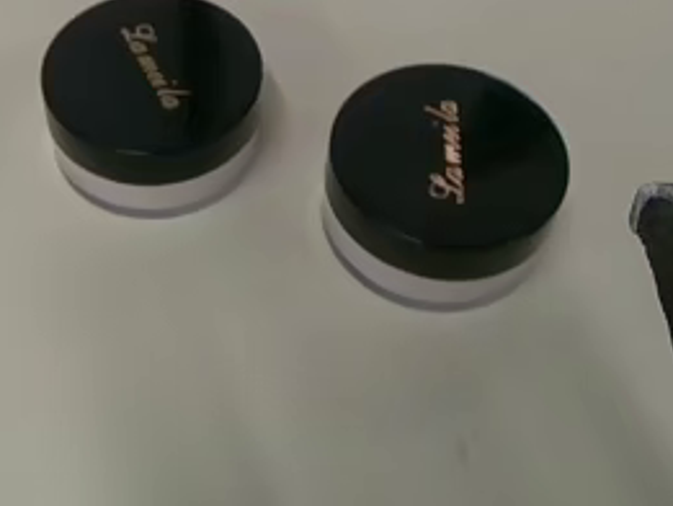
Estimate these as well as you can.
(1) Is it the point at 302,484 or the point at 104,21 that's farther from the camera?
1: the point at 302,484
2: the point at 104,21
Solution: 2: the point at 104,21
(2) I'd like the distance from the camera to the point at 91,231.
1: 0.977 metres
2: 0.238 metres
3: 0.482 metres
Solution: 2: 0.238 metres
(3) What's the distance to the point at 300,344 from the camera position?
1: 0.123 metres
2: 0.067 metres
3: 0.036 metres
4: 0.228 metres
Solution: 4: 0.228 metres
(4) Estimate the camera's range to the point at 486,200.
1: 0.224 metres
2: 0.488 metres
Solution: 1: 0.224 metres
